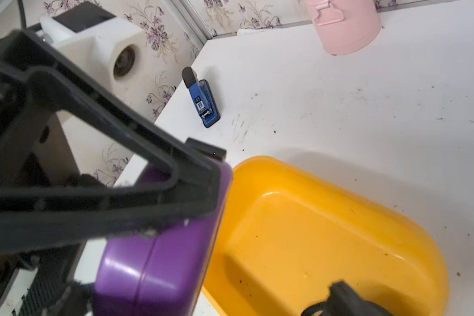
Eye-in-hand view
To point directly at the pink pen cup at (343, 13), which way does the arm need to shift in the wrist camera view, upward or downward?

In image space, the end effector points at the pink pen cup at (343, 13) after moving up.

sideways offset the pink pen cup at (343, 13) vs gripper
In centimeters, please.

The horizontal offset in the image from the tool tip to the pink pen cup at (343, 13) is 20.5 centimetres to the right.

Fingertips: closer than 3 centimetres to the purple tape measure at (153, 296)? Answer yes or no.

Yes

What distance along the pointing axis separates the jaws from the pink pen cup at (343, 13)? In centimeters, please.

Moving straight along its axis, the tool tip reaches the level of the pink pen cup at (343, 13) after 39.9 centimetres.

